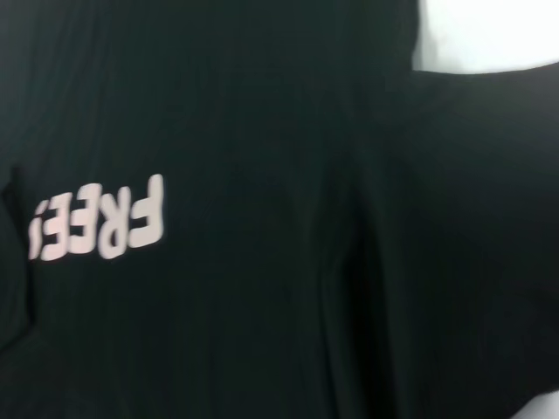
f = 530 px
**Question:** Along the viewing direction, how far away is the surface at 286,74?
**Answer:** approx. 0.312 meters

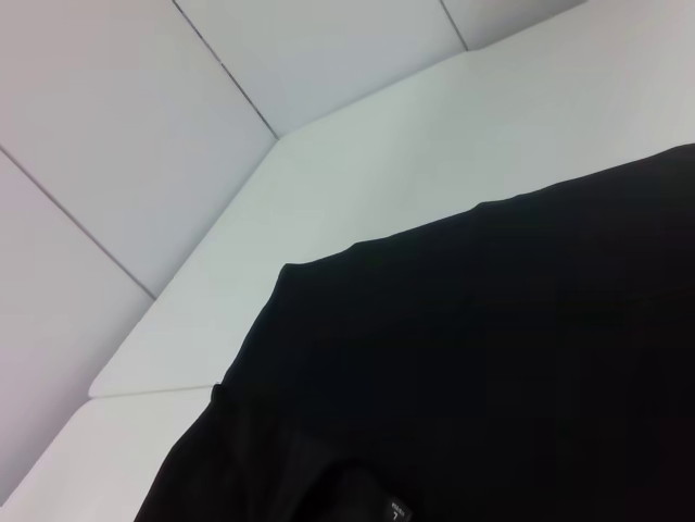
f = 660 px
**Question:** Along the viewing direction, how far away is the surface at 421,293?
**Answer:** approx. 0.573 meters

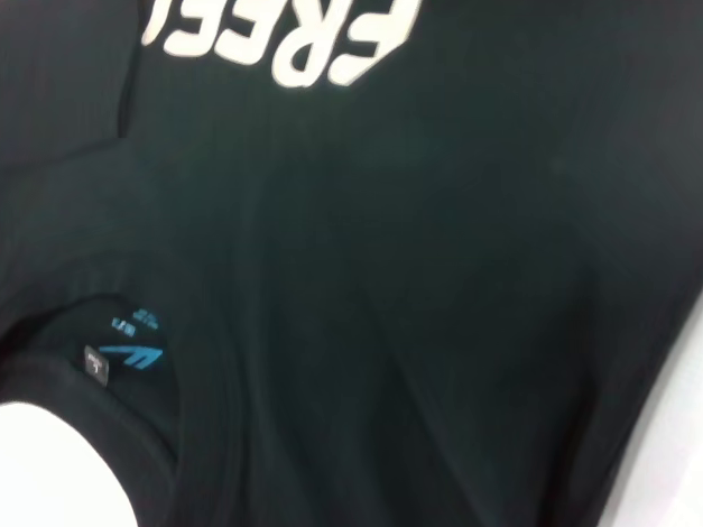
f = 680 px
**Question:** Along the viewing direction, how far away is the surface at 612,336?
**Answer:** approx. 0.215 meters

